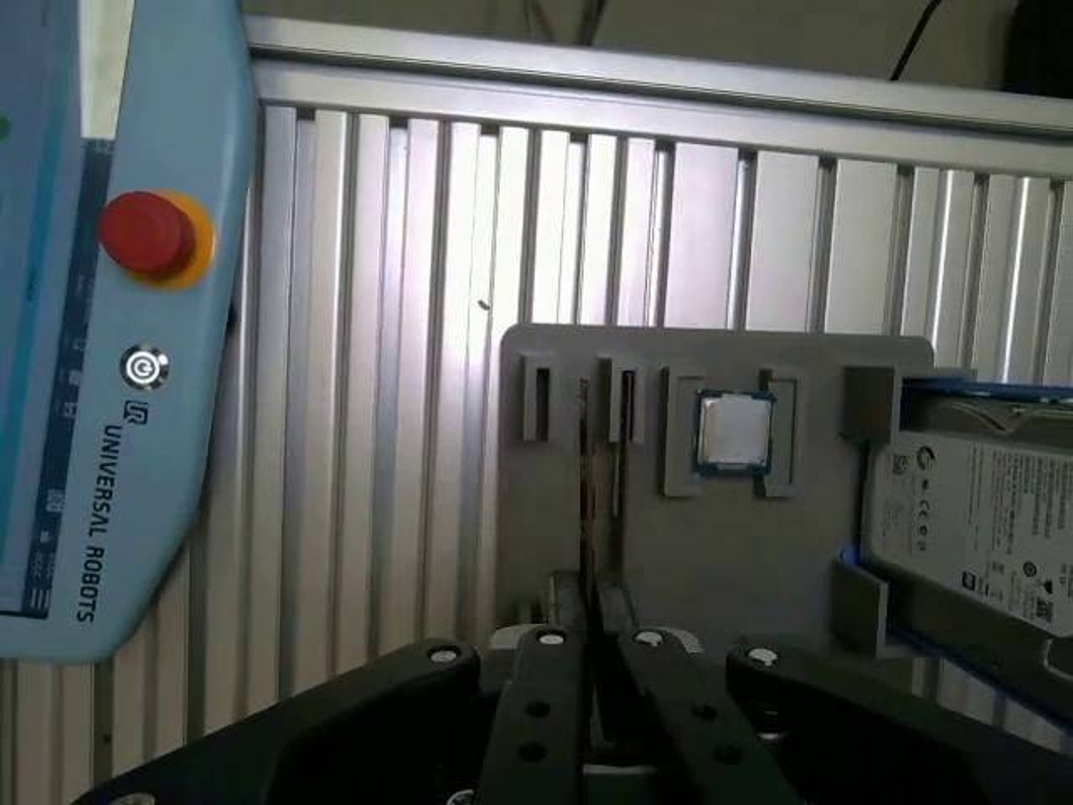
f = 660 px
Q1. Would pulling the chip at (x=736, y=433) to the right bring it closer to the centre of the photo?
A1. No.

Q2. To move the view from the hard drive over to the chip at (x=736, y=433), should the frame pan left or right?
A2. Left.

